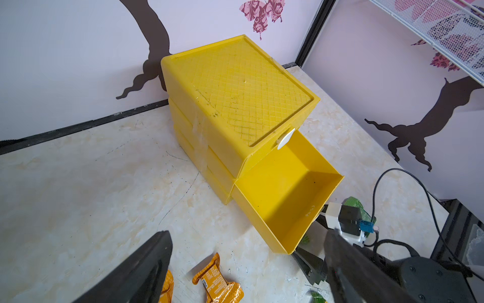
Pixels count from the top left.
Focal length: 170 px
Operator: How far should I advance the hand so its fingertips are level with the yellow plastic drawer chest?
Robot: 18.8cm.
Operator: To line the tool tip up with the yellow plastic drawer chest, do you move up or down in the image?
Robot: Up.
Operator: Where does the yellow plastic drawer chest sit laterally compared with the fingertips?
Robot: Left 0.6cm.
